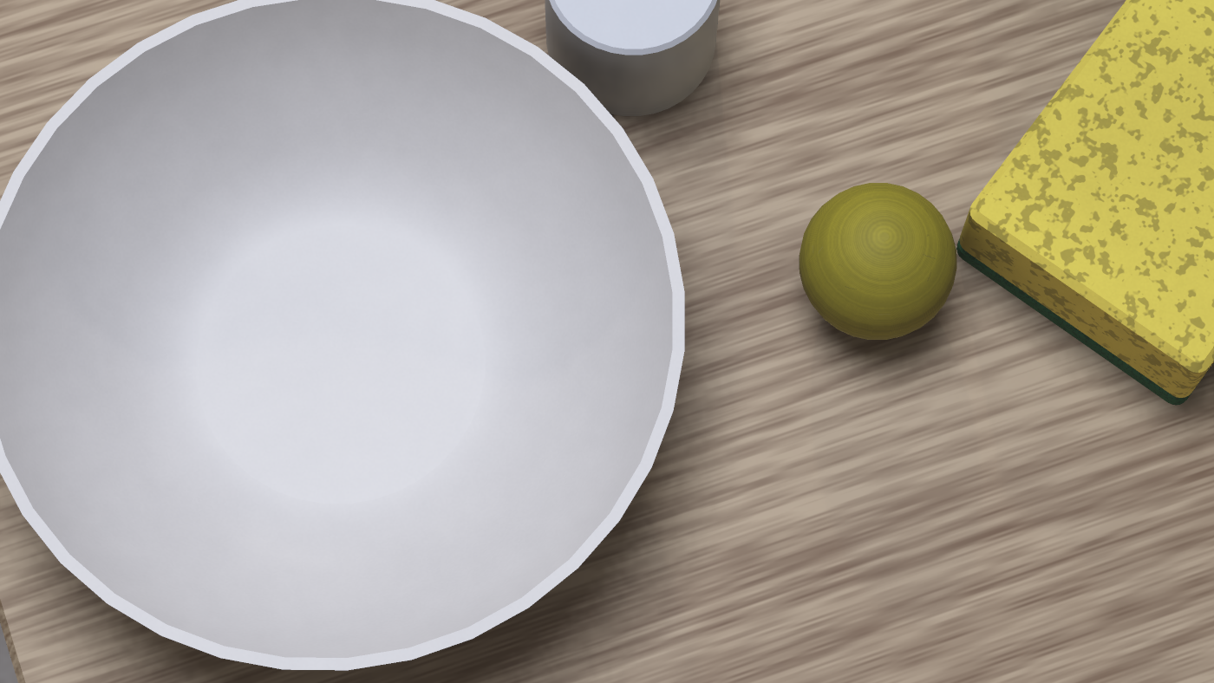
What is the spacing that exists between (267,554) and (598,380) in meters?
0.09

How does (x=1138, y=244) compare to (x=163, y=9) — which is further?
(x=163, y=9)

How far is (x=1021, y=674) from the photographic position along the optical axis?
0.80 m

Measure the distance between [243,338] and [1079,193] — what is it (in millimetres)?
217

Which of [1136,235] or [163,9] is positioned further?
[163,9]

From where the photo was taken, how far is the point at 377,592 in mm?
789

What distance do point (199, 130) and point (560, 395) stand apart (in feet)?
0.38

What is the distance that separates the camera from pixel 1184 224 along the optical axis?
0.80 m

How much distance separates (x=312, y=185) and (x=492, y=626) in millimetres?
140

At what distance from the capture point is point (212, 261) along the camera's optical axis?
0.82 meters

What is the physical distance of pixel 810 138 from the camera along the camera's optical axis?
2.758 ft

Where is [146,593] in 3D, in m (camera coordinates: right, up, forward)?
(-0.112, -0.061, 0.770)

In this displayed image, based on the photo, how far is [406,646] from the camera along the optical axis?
0.76 meters

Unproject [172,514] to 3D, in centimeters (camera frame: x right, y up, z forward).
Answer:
(-10.9, -4.4, 79.9)

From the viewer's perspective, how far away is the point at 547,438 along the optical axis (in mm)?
805

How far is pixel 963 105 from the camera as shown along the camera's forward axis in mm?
843
